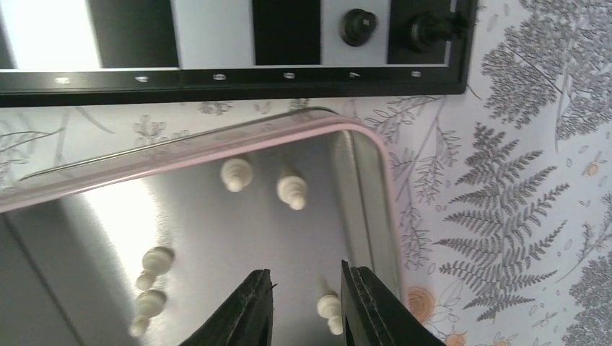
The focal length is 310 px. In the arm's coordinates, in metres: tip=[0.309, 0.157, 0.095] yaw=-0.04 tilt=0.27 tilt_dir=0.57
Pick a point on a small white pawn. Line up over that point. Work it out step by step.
Small white pawn: at (237, 169)
Going straight down, the gripper lands at: (285, 203)
Gap right in the picture ≈ -0.023 m
Gap up in the picture ≈ 0.018 m
Picture right, in the arm's axes = (cos(yaw), sin(yaw)) = (cos(-0.04), sin(-0.04)) = (0.999, -0.040)
Picture up, in the arm's axes = (-sin(yaw), cos(yaw)) = (0.040, 0.999)
Move = gap right × picture right + gap up × picture up = -0.023 × (0.999, -0.040) + 0.018 × (0.040, 0.999) = (-0.022, 0.019) m
New position = tip + move = (0.309, 0.157) + (-0.022, 0.019) = (0.287, 0.176) m
Distance to move = √((-0.022)² + 0.019²) = 0.029 m
Lined up before the move (within 0.02 m)? 0.029 ≥ 0.02, so no
